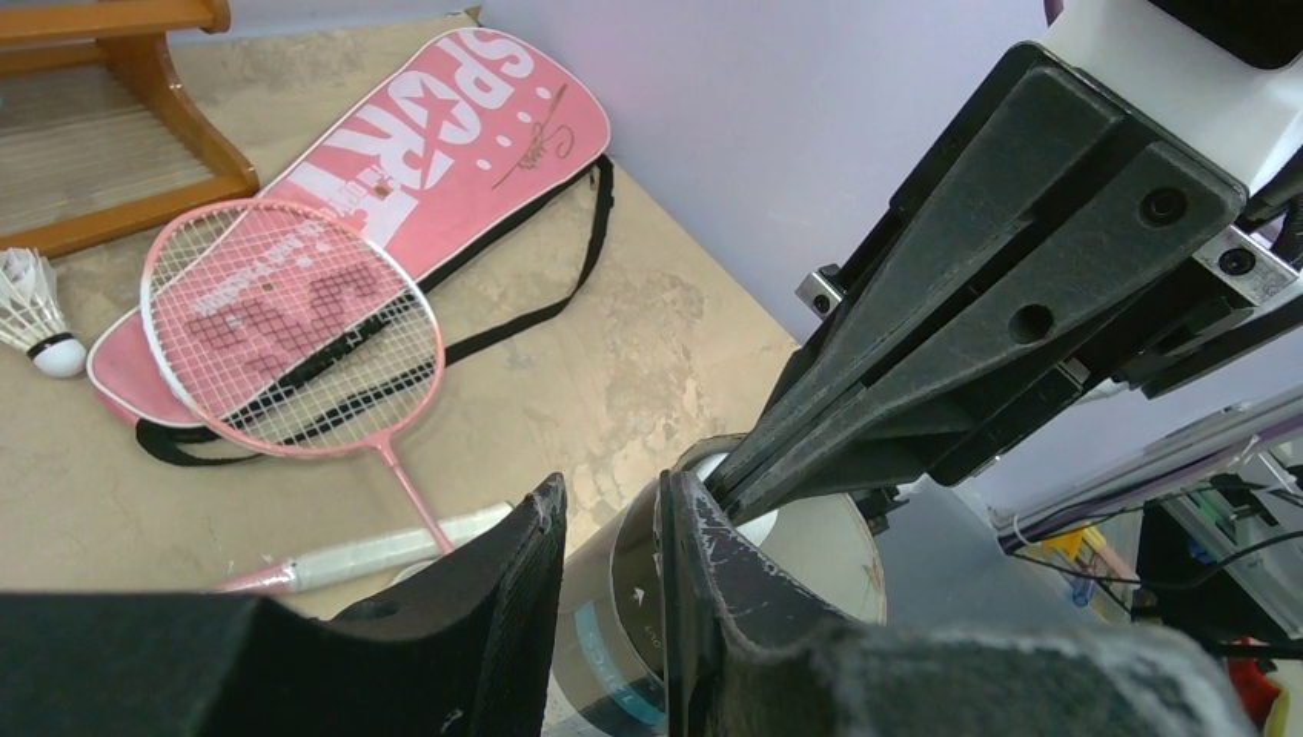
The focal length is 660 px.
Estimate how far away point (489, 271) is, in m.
0.679
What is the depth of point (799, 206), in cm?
82.8
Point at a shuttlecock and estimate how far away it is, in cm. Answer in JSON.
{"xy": [34, 323], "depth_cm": 42.6}
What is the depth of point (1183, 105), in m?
0.141
